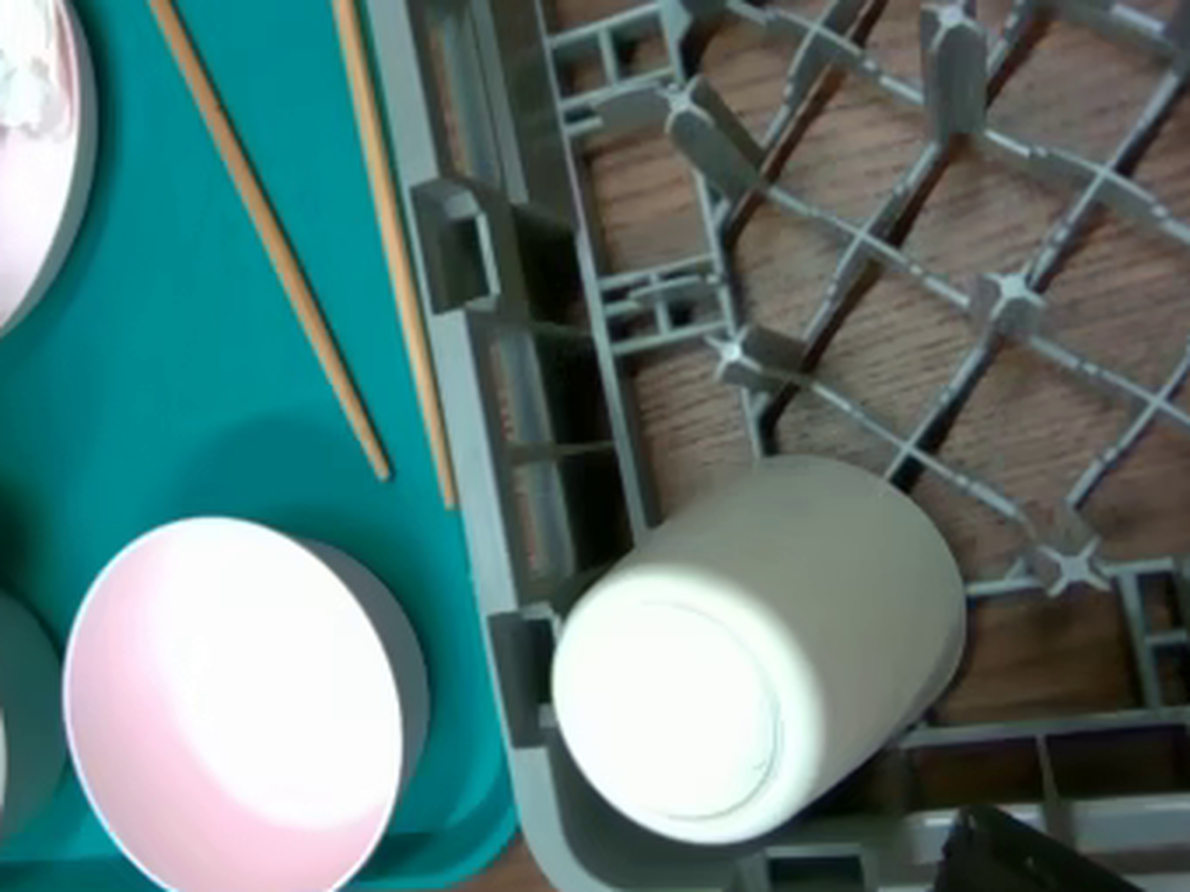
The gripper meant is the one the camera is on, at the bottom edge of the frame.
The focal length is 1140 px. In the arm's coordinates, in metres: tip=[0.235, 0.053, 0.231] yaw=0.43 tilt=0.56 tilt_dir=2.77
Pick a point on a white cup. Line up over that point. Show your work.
White cup: at (768, 634)
Going straight down, the gripper lands at: (709, 618)
Offset right in the image ≈ 0.010 m
Offset up in the image ≈ -0.002 m
Image right, in the arm's axes = (cos(yaw), sin(yaw)) = (cos(0.43), sin(0.43)) = (0.909, 0.417)
Image up, in the arm's axes = (-sin(yaw), cos(yaw)) = (-0.417, 0.909)
Move = offset right · image right + offset up · image up = 0.010 · (0.909, 0.417) + (-0.002) · (-0.417, 0.909) = (0.010, 0.002) m
New position = tip + move = (0.235, 0.053) + (0.010, 0.002) = (0.245, 0.055) m
Length of the move = √(0.010² + 0.002²) = 0.010 m
Lined up already (within 0.02 m)? 0.010 < 0.02, so yes
